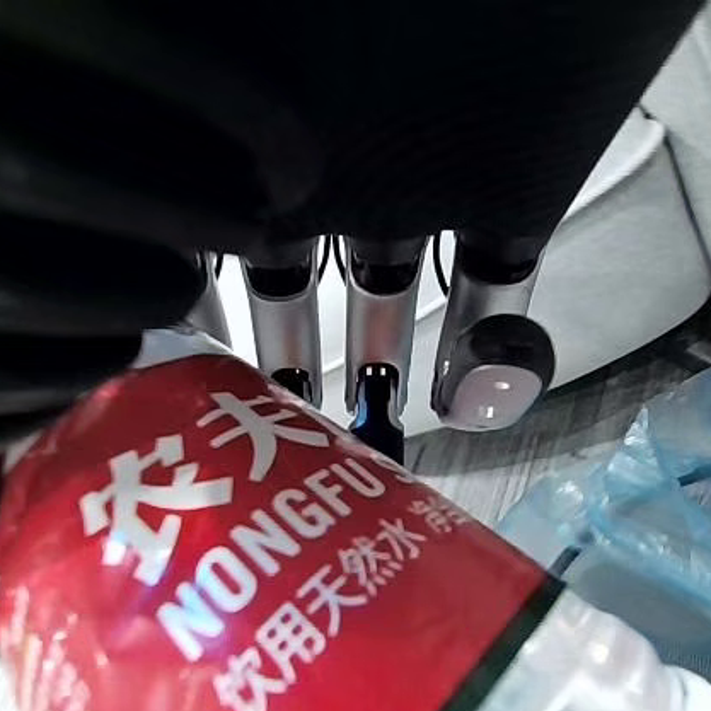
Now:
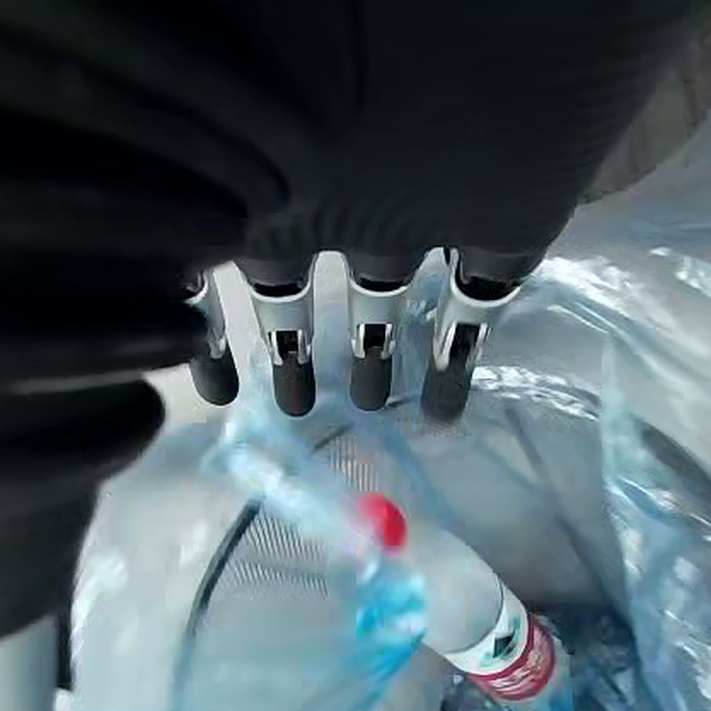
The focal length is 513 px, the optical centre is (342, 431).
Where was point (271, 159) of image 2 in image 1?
on the gripper
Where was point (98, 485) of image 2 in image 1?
on the gripper
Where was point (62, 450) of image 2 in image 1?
on the gripper
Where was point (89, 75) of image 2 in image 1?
on the gripper
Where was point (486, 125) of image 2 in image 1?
on the gripper
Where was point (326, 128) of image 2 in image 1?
on the gripper
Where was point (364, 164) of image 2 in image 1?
on the gripper
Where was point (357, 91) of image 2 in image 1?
on the gripper
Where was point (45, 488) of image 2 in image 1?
on the gripper
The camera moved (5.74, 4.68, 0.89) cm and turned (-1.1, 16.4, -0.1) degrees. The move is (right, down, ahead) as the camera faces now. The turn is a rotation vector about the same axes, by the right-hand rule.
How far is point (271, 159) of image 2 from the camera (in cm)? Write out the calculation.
Match in image 1: it moves with the camera, so can't triangulate
Depth ≈ 6.1 cm
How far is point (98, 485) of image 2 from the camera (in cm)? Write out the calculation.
Match in image 1: it moves with the camera, so can't triangulate
Depth ≈ 7.3 cm
